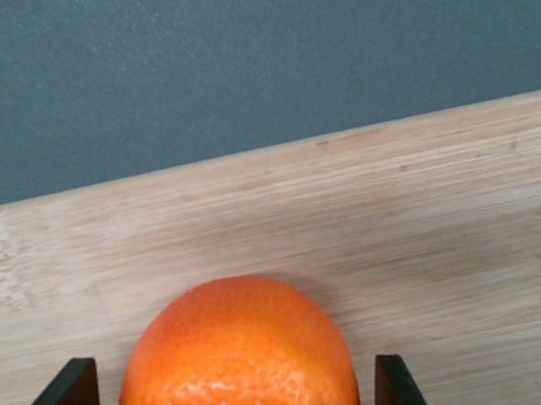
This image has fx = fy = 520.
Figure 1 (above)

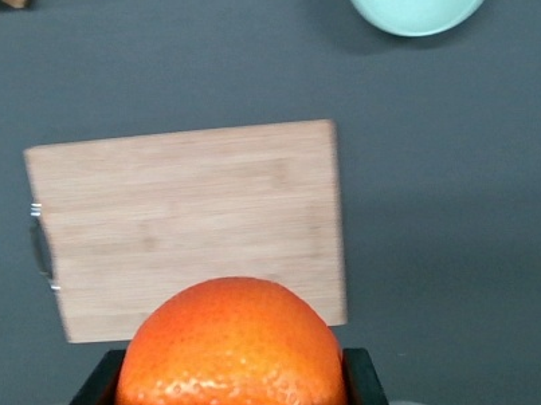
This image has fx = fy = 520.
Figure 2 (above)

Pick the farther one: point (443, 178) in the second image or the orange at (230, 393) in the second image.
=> Point (443, 178) in the second image.
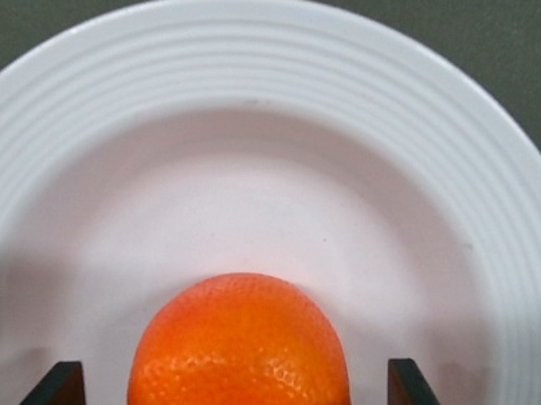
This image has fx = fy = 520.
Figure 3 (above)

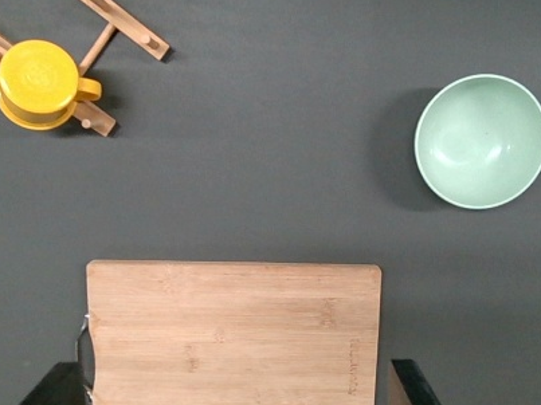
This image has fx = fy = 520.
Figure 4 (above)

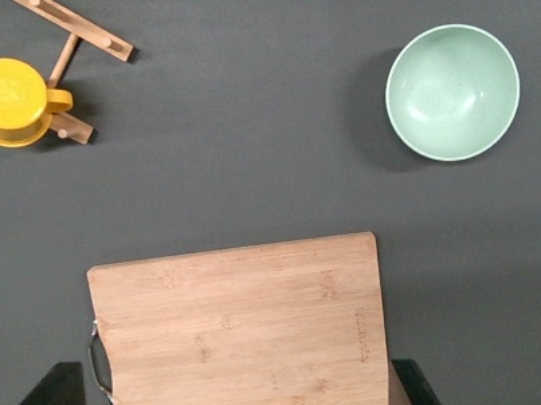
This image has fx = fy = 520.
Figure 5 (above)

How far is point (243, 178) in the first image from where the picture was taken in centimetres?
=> 16.8 cm.
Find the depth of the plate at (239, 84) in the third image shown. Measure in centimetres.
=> 15.6 cm.
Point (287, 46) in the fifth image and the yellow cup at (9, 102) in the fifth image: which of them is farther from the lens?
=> Point (287, 46) in the fifth image.
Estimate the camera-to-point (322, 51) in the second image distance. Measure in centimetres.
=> 53.7 cm.
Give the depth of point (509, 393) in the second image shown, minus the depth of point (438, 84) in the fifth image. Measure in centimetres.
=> 8.5 cm.
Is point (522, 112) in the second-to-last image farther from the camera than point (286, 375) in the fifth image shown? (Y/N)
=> N.
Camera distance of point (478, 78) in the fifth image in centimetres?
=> 54.7 cm.
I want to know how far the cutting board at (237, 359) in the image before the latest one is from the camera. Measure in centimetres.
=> 60.2 cm.
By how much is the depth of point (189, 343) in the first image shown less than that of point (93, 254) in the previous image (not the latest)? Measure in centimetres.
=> 46.6 cm.
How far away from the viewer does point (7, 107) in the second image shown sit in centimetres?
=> 56.2 cm.
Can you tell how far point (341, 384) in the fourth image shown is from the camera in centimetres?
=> 60.6 cm.
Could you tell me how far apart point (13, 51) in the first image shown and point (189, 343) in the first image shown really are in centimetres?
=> 12.0 cm.
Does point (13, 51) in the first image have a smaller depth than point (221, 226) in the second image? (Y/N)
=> Y.
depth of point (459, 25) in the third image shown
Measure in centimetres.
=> 17.9 cm.
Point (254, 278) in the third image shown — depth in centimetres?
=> 16.3 cm.
